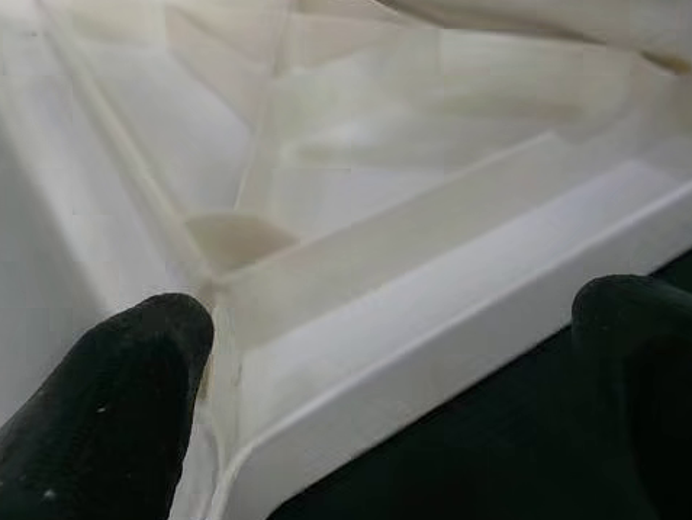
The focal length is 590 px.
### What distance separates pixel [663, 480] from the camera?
Depth: 77 millimeters.

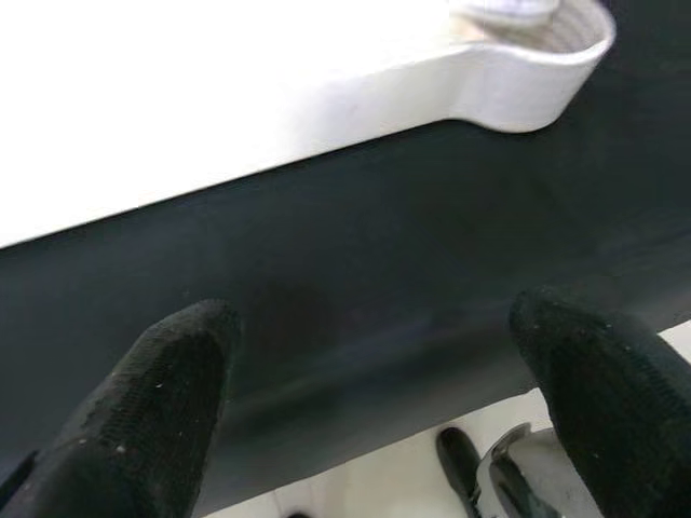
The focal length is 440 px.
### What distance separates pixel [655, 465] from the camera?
Depth: 62 millimeters.

